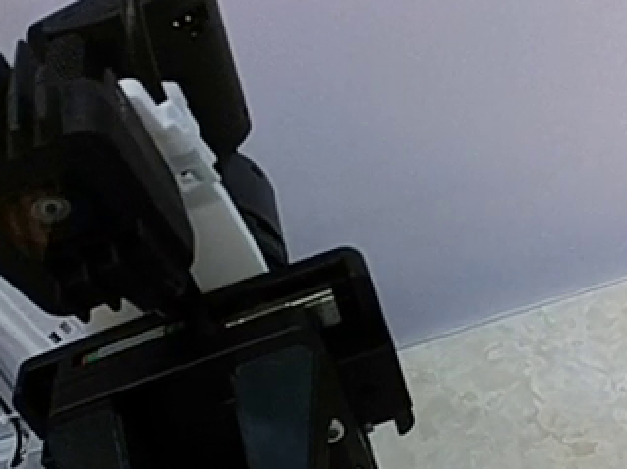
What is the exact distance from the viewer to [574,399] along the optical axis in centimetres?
49.2

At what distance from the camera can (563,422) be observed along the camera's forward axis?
0.477 metres

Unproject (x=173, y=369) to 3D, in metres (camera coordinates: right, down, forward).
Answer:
(-0.033, 0.030, 0.150)

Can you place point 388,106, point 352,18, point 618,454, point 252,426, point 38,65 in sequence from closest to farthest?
point 38,65
point 252,426
point 618,454
point 352,18
point 388,106

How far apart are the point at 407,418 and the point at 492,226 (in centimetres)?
45.9

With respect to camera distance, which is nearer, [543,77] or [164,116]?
[164,116]

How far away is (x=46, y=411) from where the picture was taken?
0.543 feet

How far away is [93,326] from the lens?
0.172 m

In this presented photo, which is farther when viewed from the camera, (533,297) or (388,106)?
(533,297)

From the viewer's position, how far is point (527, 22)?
20.79 inches

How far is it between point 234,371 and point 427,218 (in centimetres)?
48.3

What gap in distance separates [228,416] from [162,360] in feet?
0.071

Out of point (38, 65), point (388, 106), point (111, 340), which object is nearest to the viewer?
point (38, 65)

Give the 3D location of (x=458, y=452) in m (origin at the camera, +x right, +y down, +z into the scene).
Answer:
(0.111, 0.168, 0.489)

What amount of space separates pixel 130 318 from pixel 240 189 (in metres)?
0.076

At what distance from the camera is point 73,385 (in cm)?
15.6

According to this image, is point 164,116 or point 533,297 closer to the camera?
point 164,116

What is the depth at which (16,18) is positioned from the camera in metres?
0.506

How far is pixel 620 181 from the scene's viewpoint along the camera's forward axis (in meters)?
0.601

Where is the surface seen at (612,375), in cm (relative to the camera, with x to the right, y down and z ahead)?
(24.2, 11.2, 49.8)

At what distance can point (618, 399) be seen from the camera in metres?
0.476

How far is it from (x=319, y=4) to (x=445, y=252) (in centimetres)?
26.0

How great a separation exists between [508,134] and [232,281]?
1.497 ft
